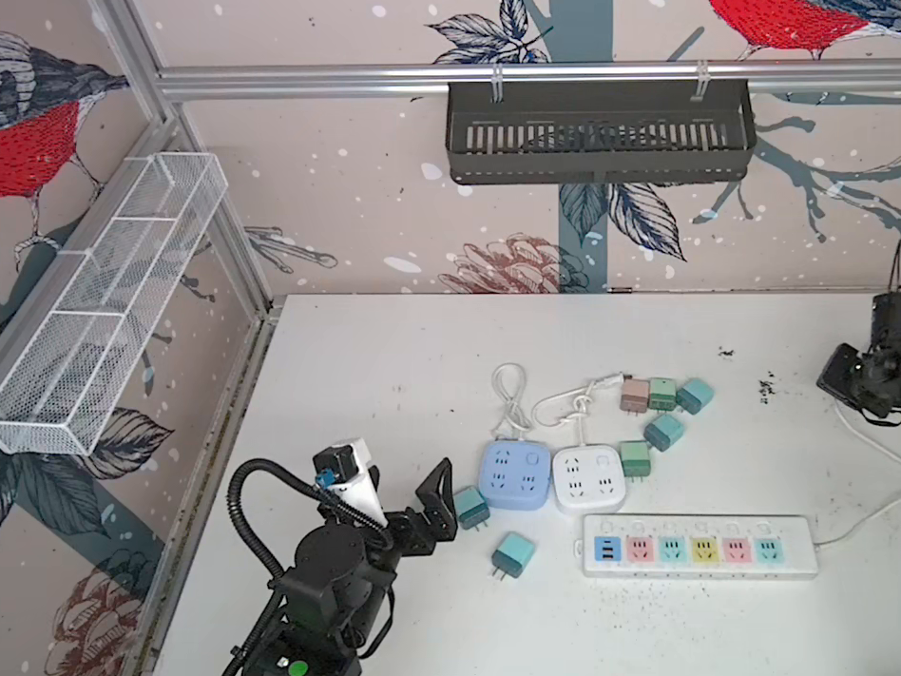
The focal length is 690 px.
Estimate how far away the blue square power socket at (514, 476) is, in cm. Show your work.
True size ≈ 10.3 cm
Endpoints: (478, 476), (551, 476)
Size in pixels = 551 - 478 = 73 px
Depth = focal length * true size / size in pixels = 690 * 10.3 / 73 = 97.4 cm
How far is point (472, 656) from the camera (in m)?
0.860
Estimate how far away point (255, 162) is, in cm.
107.6
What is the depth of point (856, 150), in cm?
106.7
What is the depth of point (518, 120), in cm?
96.2
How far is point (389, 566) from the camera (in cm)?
67.4
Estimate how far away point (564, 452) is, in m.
1.000
